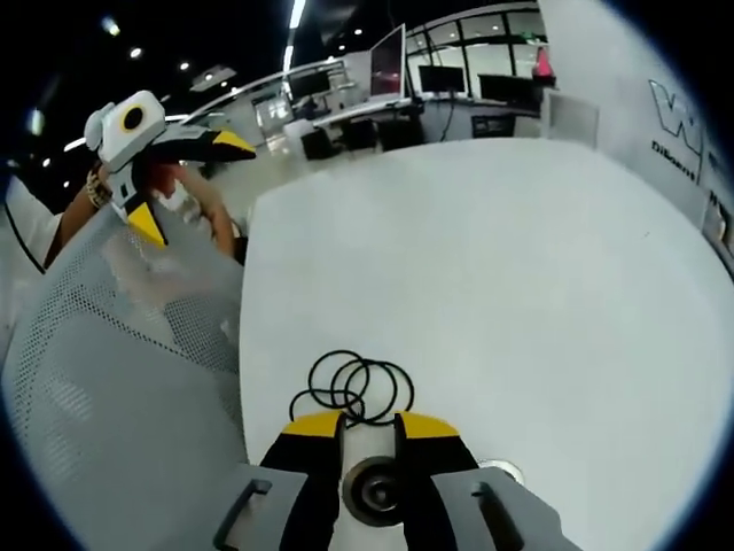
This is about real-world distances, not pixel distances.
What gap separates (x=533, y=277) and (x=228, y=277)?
0.327 m

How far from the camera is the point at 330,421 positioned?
0.306 ft

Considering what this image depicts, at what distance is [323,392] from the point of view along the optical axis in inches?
5.84

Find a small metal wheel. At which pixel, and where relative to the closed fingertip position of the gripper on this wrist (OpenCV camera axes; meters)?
(374, 488), offset (-0.002, 0.033, -0.035)

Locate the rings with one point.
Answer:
(350, 385)

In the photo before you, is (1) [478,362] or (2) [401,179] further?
(2) [401,179]

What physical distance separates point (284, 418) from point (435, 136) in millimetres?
2335

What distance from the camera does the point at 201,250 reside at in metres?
0.235

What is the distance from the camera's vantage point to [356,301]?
0.202 meters

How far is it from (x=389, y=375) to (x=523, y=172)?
425 mm

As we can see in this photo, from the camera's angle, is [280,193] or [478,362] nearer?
[478,362]

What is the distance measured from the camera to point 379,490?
89mm

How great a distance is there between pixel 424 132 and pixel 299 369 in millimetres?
2390

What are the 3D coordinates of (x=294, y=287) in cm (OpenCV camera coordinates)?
(-7.4, -0.6, 22.8)

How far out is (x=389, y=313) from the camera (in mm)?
187

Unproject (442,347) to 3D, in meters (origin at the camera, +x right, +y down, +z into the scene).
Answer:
(0.050, 0.037, 0.159)

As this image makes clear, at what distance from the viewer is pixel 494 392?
130 millimetres

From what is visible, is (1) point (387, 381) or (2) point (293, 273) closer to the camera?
(1) point (387, 381)

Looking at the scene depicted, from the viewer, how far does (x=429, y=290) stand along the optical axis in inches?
7.66
